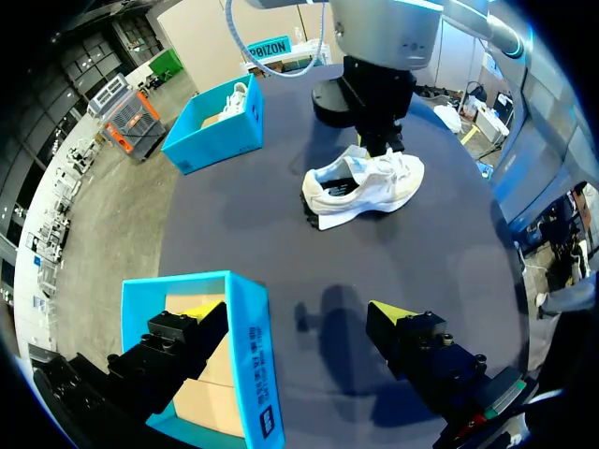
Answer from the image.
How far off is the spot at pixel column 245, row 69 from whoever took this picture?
About 132.6 cm.

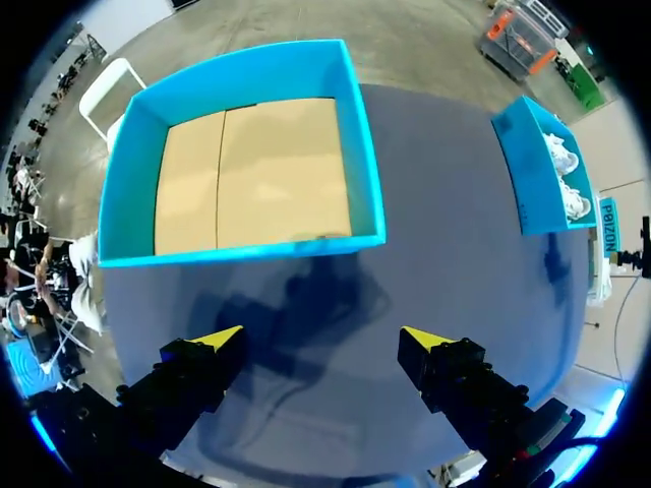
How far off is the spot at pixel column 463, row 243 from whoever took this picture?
About 32.9 cm.

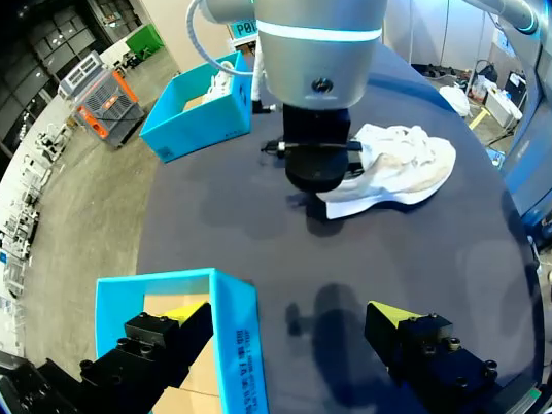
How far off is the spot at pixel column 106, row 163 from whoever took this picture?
About 257.2 cm.

